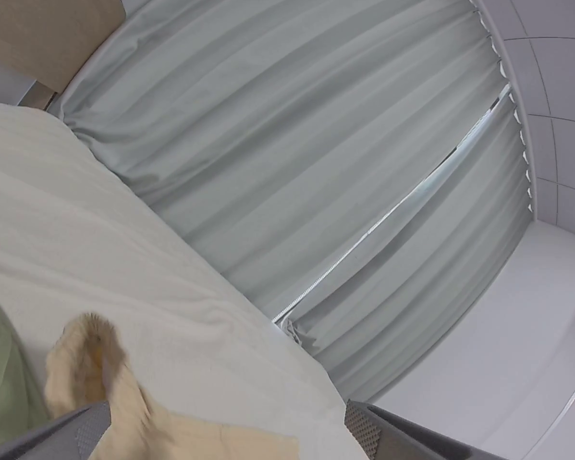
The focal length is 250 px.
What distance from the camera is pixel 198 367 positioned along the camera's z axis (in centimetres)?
32.5

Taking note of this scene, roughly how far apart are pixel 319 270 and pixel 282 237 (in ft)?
0.896

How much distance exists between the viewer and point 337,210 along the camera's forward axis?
1.238 m

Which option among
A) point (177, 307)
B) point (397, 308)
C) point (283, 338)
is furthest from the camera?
point (397, 308)

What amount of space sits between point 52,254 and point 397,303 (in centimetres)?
178.1

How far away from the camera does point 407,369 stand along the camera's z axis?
72.87 inches

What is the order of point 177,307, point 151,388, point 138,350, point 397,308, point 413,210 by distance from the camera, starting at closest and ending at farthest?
point 151,388
point 138,350
point 177,307
point 413,210
point 397,308

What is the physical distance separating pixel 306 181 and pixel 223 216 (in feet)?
1.295

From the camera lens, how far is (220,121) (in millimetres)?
925

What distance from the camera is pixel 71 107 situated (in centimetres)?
67.9

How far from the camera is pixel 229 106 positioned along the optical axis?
93.7cm

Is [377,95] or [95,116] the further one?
[377,95]

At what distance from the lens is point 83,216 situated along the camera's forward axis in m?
0.363

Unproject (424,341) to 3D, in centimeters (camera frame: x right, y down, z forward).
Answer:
(113.9, 82.0, 180.8)

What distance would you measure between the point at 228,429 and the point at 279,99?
1.115 metres

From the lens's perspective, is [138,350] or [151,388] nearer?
[151,388]

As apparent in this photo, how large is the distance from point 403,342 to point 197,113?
192.4cm

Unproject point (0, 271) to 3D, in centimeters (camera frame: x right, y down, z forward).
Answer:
(-25.9, 2.3, 13.0)

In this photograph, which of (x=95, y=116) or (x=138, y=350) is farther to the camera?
(x=95, y=116)

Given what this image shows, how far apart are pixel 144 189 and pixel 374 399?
7.308 ft

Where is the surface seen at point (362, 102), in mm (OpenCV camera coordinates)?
(367, -603, 1159)

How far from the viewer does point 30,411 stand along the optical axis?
6.6cm

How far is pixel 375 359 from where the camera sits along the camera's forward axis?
1.652 m
